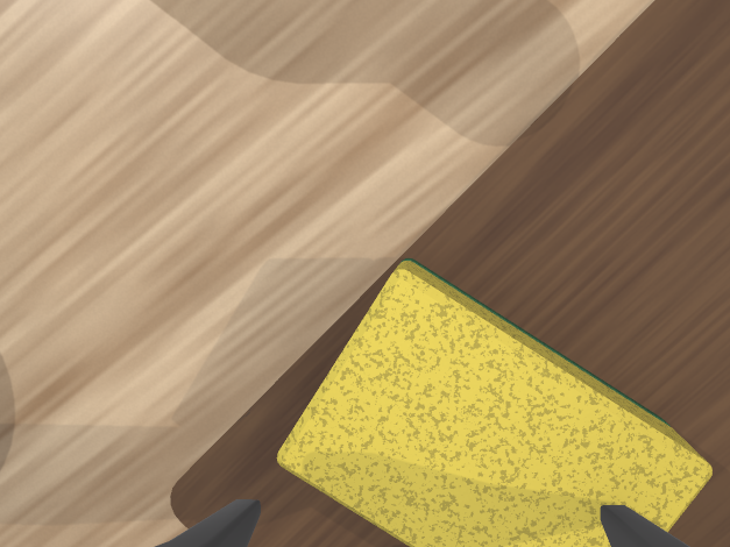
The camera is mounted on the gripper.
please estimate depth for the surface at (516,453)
Measured from the camera, the surface at (516,453) is 11.8 cm away.
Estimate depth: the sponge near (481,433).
The distance between the lens and the sponge near (481,433) is 11.9 cm.
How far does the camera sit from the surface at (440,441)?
Along the camera's viewing axis, the surface at (440,441) is 12.0 cm out.
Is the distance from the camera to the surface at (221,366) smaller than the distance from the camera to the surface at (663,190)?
nope
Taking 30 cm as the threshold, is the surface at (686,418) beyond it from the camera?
nope
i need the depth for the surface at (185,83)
In this image, the depth of the surface at (185,83) is roughly 14.9 cm.
